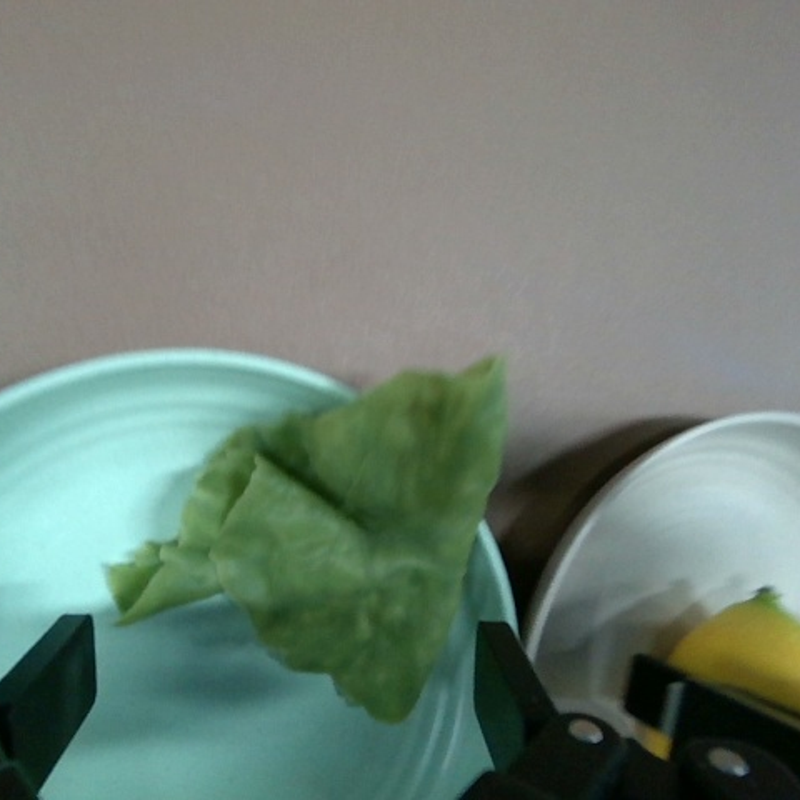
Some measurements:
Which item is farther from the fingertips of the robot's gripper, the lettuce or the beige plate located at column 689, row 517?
The beige plate
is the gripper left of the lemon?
Yes
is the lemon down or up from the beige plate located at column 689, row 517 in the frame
Down
